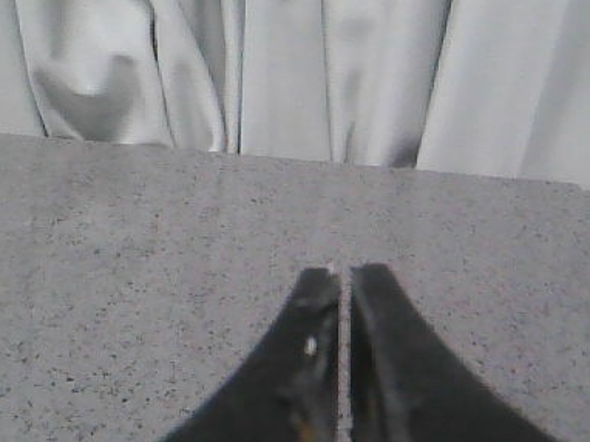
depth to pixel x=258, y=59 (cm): 59
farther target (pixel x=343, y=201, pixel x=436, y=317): pixel x=343, y=201
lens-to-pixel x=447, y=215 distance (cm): 58
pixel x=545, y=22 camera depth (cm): 56
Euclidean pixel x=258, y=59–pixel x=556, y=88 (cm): 24
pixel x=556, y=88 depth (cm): 59
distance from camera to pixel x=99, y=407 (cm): 38
